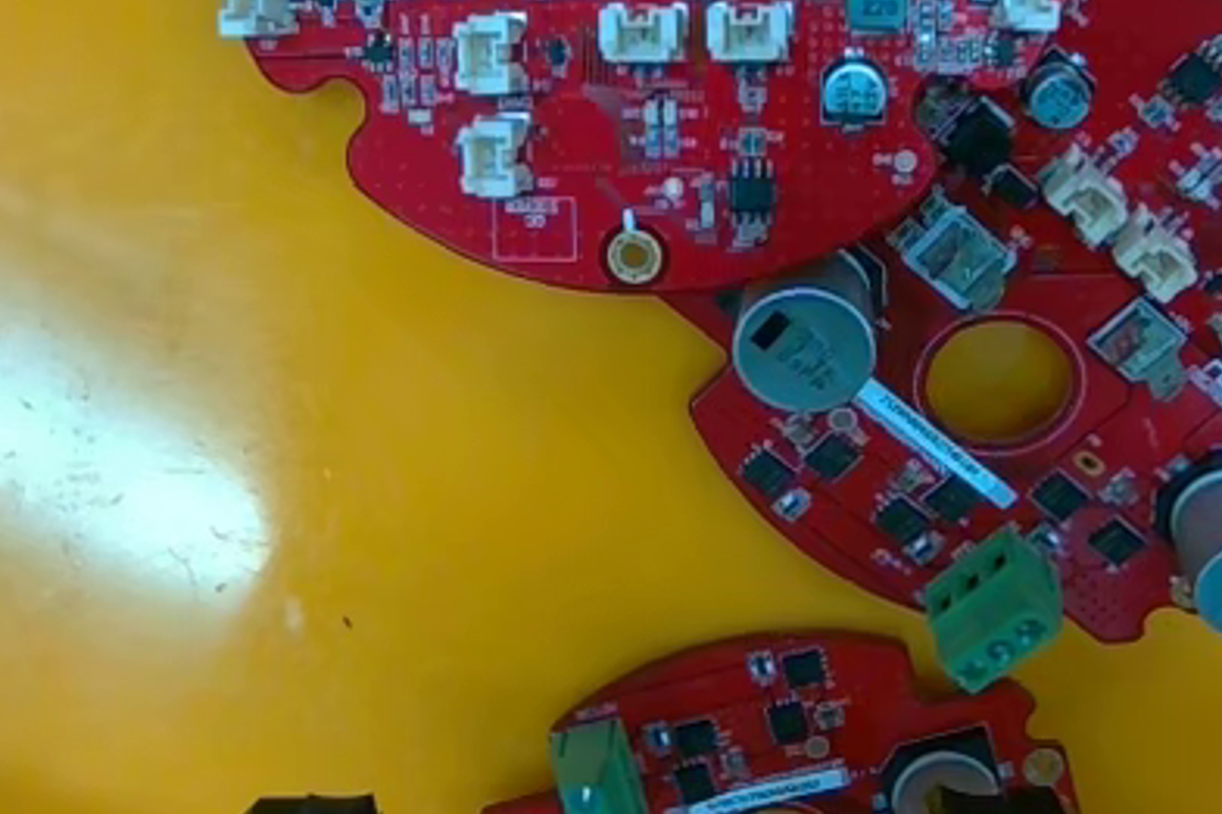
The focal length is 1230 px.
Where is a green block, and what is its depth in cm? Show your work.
Position in the image: (992, 606)
Edges: (937, 644), (1055, 568)
Size in pixels = sqrt((1055 - 937)^2 + (644 - 568)^2) = 140 px
Real size: about 1.9 cm
Depth = focal length * real size / size in pixels = 1230 * 1.9 / 140 = 16.7 cm
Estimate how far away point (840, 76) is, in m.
0.125
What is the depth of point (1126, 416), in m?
0.156
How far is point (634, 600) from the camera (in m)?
0.175
